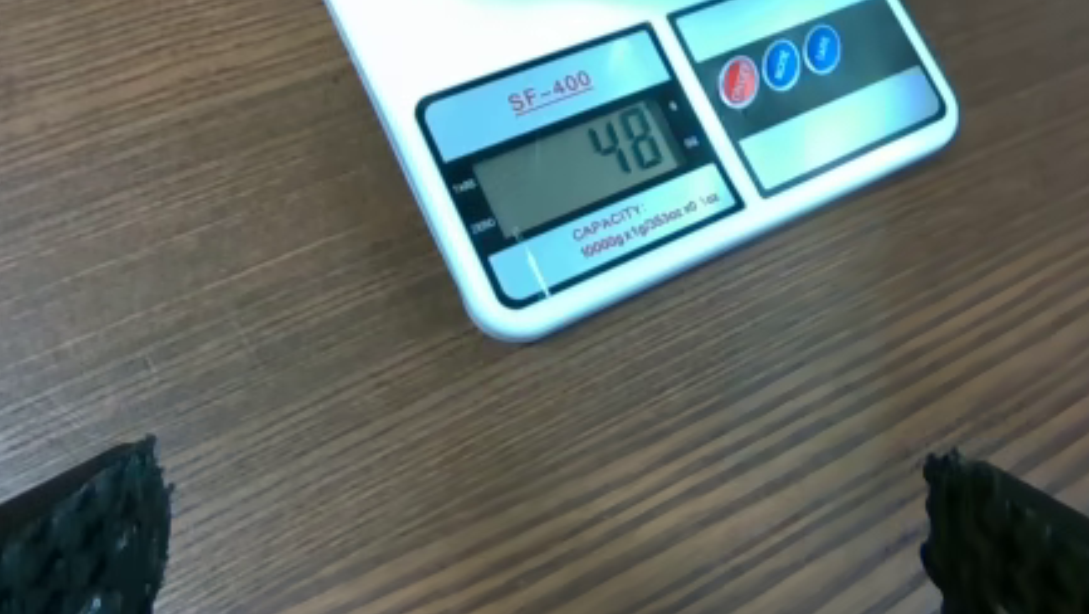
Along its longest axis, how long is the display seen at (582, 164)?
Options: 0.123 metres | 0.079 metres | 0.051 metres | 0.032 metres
0.051 metres
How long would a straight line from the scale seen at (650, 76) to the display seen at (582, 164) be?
0.032 metres.
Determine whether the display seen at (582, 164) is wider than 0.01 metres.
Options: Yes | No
Yes
